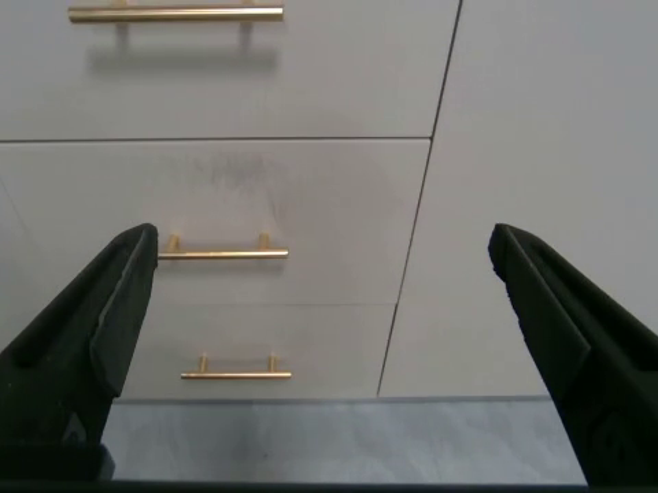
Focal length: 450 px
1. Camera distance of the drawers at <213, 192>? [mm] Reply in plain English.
Approximately 437 mm.
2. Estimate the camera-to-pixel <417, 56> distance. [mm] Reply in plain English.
361 mm.
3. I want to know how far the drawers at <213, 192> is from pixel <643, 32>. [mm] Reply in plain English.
My estimate is 385 mm.
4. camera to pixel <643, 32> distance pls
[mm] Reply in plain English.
Its depth is about 365 mm.
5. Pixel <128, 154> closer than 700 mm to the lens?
yes
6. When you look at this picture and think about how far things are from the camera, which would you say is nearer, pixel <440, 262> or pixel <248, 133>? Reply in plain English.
Pixel <248, 133>, by the look of it.
